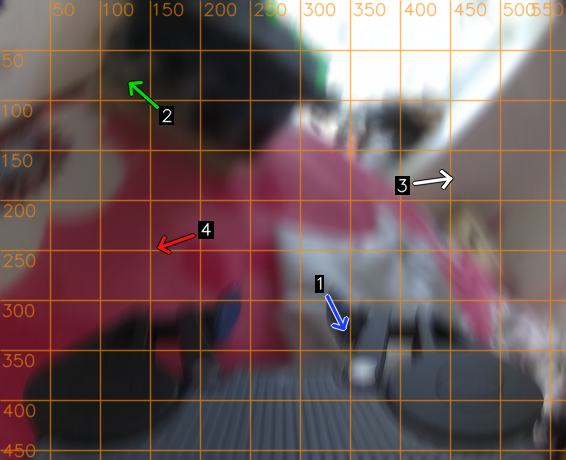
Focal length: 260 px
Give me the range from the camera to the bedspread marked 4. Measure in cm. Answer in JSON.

{"estimate_cm": 21.0}

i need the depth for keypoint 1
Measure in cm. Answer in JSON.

{"estimate_cm": 11.2}

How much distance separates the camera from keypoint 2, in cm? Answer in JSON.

{"estimate_cm": 21.7}

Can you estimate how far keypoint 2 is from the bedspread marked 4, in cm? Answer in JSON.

{"estimate_cm": 18.4}

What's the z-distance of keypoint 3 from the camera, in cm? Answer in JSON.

{"estimate_cm": 150.8}

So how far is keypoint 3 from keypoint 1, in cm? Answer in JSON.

{"estimate_cm": 181.2}

